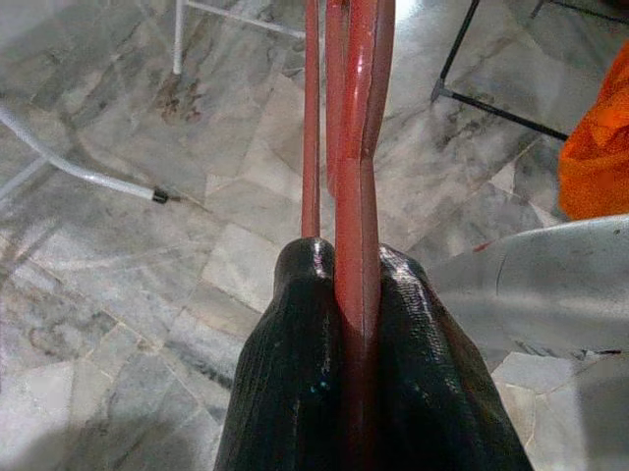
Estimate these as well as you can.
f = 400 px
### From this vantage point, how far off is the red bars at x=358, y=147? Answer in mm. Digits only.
76

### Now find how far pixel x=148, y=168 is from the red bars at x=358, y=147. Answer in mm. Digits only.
1030

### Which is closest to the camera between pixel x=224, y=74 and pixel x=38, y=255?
pixel x=38, y=255

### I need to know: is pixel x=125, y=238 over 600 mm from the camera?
Yes

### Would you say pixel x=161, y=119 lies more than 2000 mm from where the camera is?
No

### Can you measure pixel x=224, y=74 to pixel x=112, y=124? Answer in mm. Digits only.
346

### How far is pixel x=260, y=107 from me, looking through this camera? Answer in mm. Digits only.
1128

